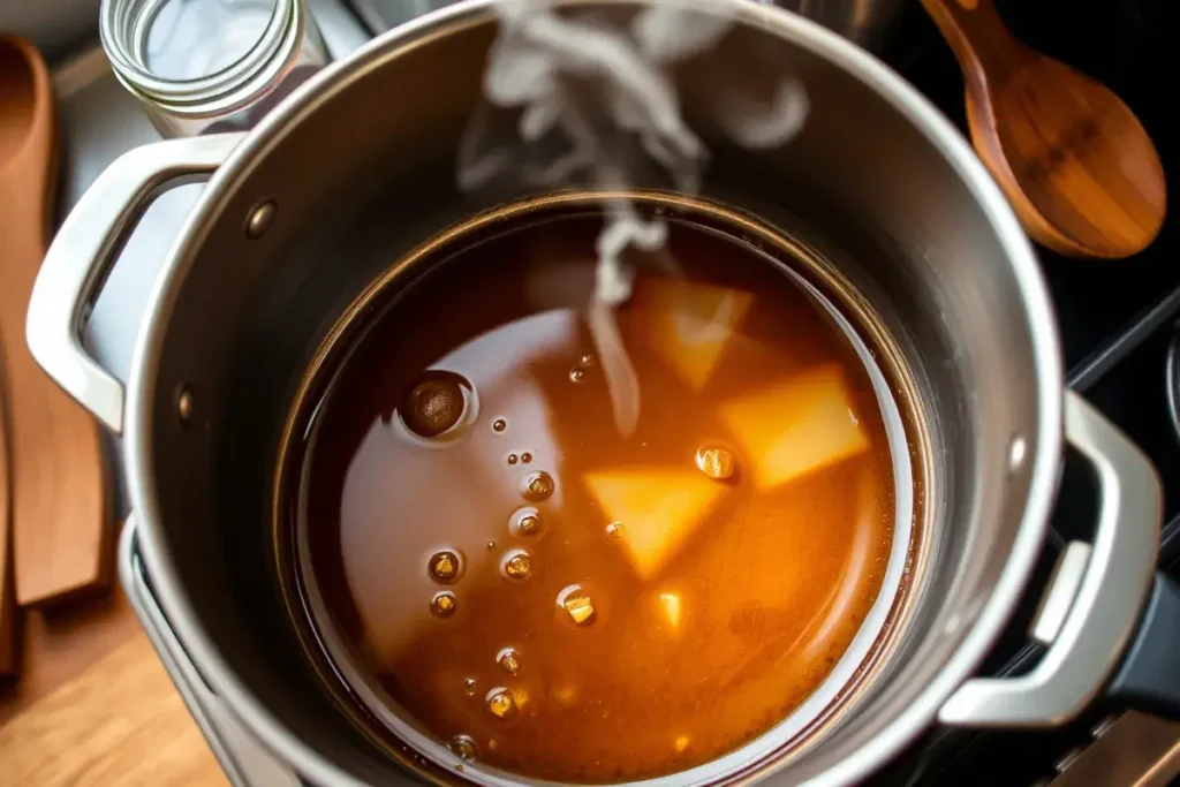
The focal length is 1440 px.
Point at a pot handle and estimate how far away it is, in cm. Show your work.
Location: (1082, 591)
Opposite edges: (1028, 724), (1139, 449)
Span in the image = sqrt((1139 - 1028)**2 + (724 - 449)**2) = 297 px
True span ~ 6.8 cm
Depth = focal length * true span / span in the image = 1440 * 6.8 / 297 = 33.0 cm
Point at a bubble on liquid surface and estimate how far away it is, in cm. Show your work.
Location: (438, 405)
Opposite edges: (401, 422), (474, 388)
Span in the image = sqrt((474 - 401)**2 + (422 - 388)**2) = 81 px
True span ~ 2.5 cm
Depth = focal length * true span / span in the image = 1440 * 2.5 / 81 = 44.4 cm
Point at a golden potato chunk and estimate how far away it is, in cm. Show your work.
Location: (795, 426)
Opposite edges: (741, 444), (851, 407)
Span in the image = sqrt((851 - 741)**2 + (444 - 407)**2) = 116 px
True span ~ 3.6 cm
Depth = focal length * true span / span in the image = 1440 * 3.6 / 116 = 44.7 cm
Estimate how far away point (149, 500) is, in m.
0.352
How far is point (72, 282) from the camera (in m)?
0.361
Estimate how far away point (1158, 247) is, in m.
0.446
